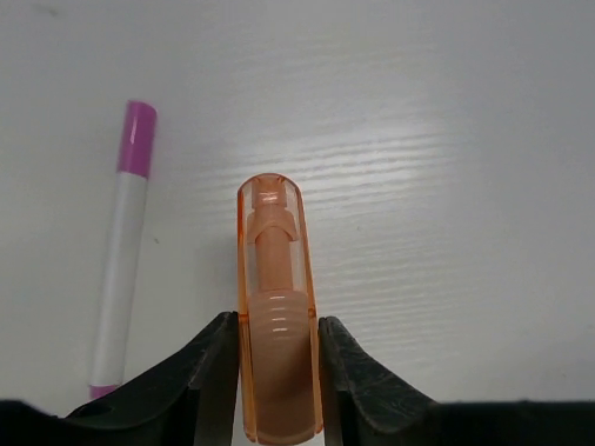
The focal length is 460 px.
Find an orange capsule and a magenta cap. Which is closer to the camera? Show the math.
Orange capsule: pixel (279, 293), depth ≈ 13.7 cm
Magenta cap: pixel (136, 139), depth ≈ 18.6 cm
Depths: 13.7 < 18.6
Answer: orange capsule
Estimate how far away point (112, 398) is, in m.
0.08
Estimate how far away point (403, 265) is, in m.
0.20
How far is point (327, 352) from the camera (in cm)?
11.2
